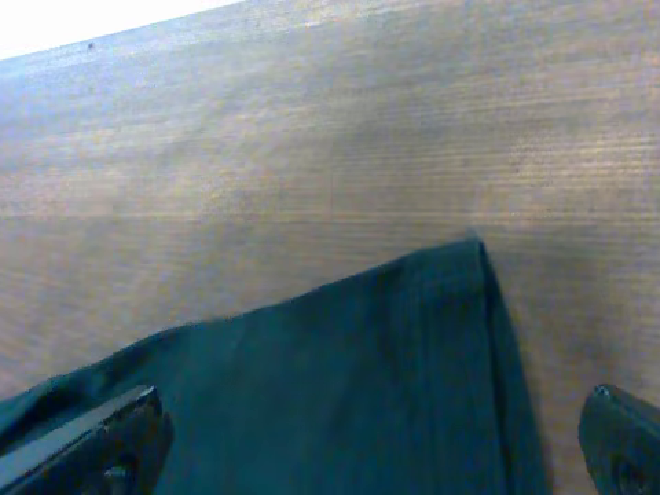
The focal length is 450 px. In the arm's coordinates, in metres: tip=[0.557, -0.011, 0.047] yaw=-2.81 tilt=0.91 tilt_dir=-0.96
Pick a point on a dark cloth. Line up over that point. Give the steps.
Dark cloth: pixel (341, 392)
Going straight down, the gripper lands at: (429, 424)
Offset right in the picture ≈ -0.031 m
Offset up in the picture ≈ 0.011 m
Picture right, in the arm's axes = (cos(yaw), sin(yaw)) = (cos(-2.81), sin(-2.81)) = (-0.946, -0.326)
Picture up, in the arm's axes = (-sin(yaw), cos(yaw)) = (0.326, -0.946)
Move = offset right × picture right + offset up × picture up = -0.031 × (-0.946, -0.326) + 0.011 × (0.326, -0.946) = (0.033, 0.000) m
Goal = tip + move = (0.557, -0.011) + (0.033, 0.000) = (0.590, -0.011) m
Distance to move = √(0.033² + 0.000²) = 0.033 m
Lined up before moving (within 0.02 m)? 0.033 ≥ 0.02, so no
